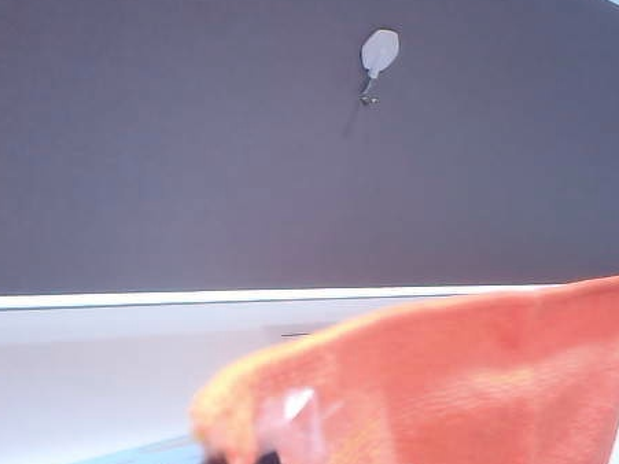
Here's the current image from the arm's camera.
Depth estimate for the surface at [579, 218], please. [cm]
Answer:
72.8 cm
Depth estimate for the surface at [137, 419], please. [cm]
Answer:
41.7 cm
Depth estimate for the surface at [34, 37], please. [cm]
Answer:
33.3 cm
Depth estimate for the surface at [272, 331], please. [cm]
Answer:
54.5 cm
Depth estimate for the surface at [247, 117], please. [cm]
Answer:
42.9 cm
